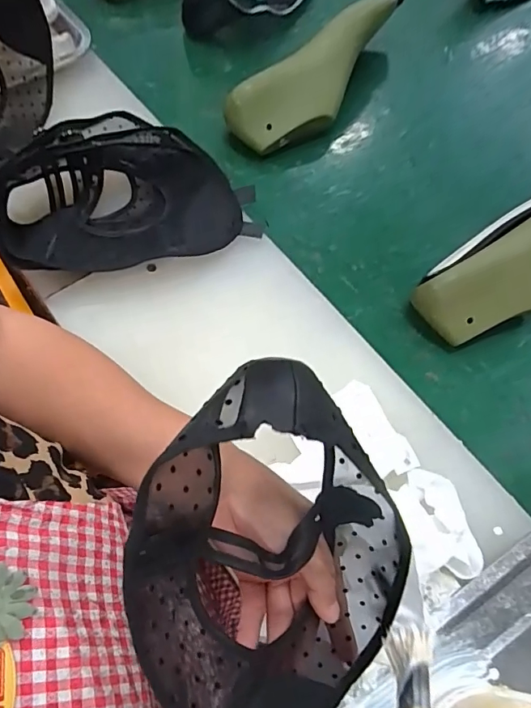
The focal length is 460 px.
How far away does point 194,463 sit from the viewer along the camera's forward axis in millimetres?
220

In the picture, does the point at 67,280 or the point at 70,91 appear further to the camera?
the point at 70,91

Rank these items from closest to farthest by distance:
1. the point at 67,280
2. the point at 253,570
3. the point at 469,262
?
1. the point at 253,570
2. the point at 67,280
3. the point at 469,262

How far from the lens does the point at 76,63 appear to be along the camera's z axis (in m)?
0.69

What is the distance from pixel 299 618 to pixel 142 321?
0.34 meters

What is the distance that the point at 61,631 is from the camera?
18.8 centimetres

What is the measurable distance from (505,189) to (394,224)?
0.15m

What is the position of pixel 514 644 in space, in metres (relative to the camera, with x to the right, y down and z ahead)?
(0.204, 0.242, 0.359)

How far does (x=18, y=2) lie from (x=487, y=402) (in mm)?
689

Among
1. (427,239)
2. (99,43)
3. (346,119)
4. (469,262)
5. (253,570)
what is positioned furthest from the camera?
(99,43)

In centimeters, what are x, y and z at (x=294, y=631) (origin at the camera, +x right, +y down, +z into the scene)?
(1.9, 18.6, 27.5)

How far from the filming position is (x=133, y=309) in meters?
0.50

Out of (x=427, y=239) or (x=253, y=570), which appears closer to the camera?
(x=253, y=570)

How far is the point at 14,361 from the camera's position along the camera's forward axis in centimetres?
30.4

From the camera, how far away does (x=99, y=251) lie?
19.92 inches

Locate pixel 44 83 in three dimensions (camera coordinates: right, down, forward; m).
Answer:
(-0.295, -0.333, 0.657)

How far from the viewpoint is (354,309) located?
1.898 ft

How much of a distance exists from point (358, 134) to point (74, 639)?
71.9cm

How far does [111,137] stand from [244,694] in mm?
553

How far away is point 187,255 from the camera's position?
0.52 meters

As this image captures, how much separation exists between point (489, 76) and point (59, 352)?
2.502ft

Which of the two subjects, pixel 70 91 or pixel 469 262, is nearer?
pixel 469 262

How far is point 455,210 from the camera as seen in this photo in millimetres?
672
